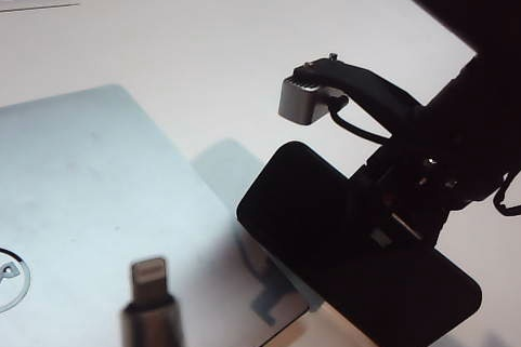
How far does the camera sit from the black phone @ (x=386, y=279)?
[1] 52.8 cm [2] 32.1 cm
2
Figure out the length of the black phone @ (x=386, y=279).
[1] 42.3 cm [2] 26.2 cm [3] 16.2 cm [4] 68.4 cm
3
